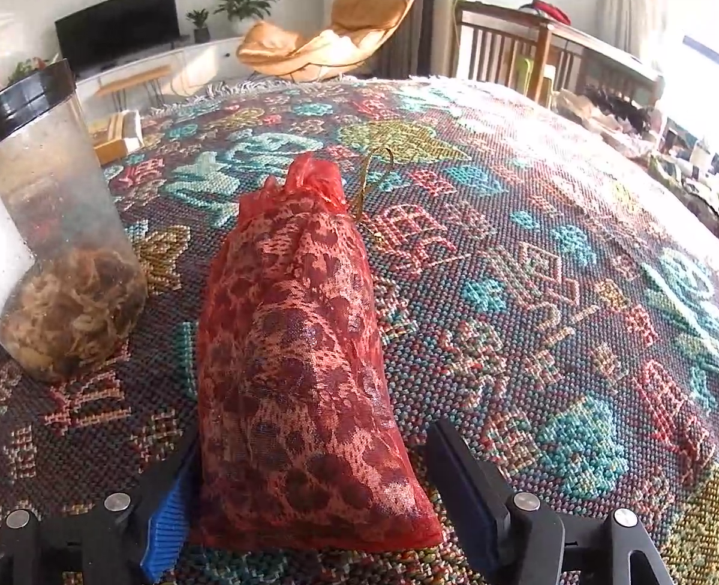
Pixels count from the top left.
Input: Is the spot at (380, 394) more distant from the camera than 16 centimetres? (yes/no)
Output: no
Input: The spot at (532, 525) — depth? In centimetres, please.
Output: Approximately 6.2 centimetres.
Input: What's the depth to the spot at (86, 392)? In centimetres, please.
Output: The camera is 11.7 centimetres from the spot at (86, 392).
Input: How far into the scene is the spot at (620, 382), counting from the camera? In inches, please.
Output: Close to 5.4 inches.
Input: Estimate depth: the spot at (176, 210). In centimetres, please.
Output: Estimated at 20.8 centimetres.
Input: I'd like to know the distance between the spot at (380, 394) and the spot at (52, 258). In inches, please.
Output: It's about 4.6 inches.
